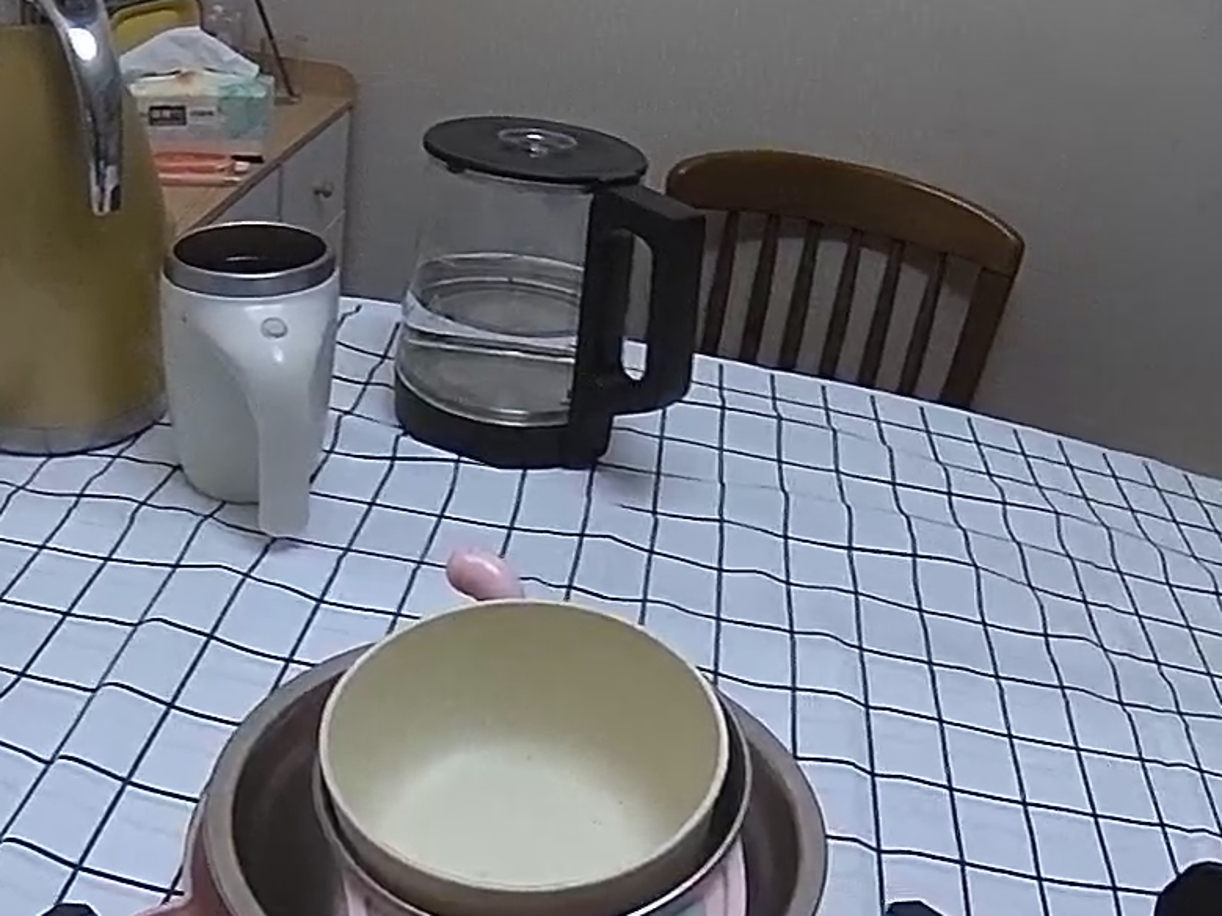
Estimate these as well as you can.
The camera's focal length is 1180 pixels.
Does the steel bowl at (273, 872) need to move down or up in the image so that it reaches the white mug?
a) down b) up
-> b) up
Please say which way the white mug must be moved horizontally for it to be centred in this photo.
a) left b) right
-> b) right
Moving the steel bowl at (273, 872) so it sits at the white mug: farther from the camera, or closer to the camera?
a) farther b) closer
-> a) farther
